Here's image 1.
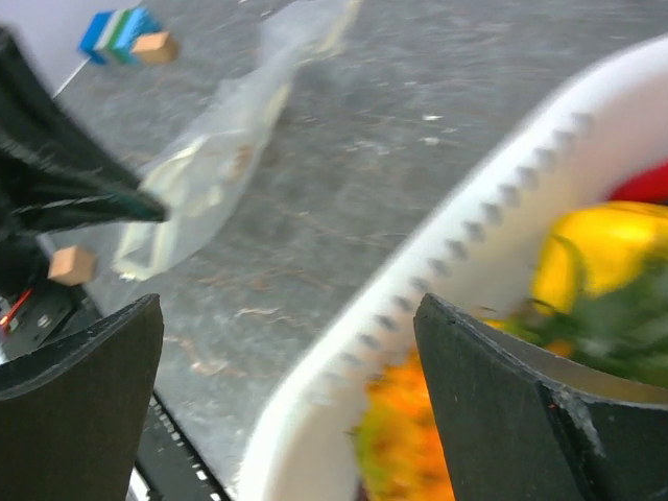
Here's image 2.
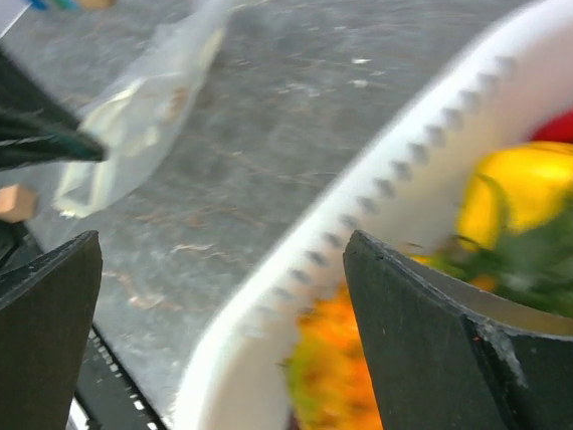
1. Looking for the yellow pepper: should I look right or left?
right
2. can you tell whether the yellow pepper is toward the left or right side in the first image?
right
